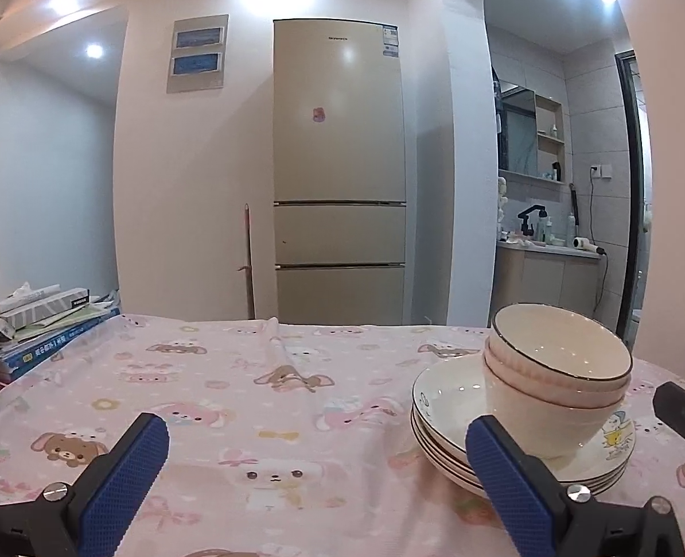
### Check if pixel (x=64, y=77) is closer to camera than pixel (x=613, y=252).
No.

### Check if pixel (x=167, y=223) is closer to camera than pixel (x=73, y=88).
Yes.

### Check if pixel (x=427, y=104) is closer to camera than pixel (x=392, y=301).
No.

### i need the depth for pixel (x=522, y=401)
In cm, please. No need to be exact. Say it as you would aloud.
Nineteen centimetres.

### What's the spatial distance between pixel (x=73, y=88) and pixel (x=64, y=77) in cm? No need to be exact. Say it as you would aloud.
Nineteen centimetres.

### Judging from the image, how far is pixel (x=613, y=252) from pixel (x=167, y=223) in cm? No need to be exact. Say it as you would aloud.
Two hundred sixty centimetres.

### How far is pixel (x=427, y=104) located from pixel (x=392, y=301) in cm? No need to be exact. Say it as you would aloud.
One hundred seven centimetres.

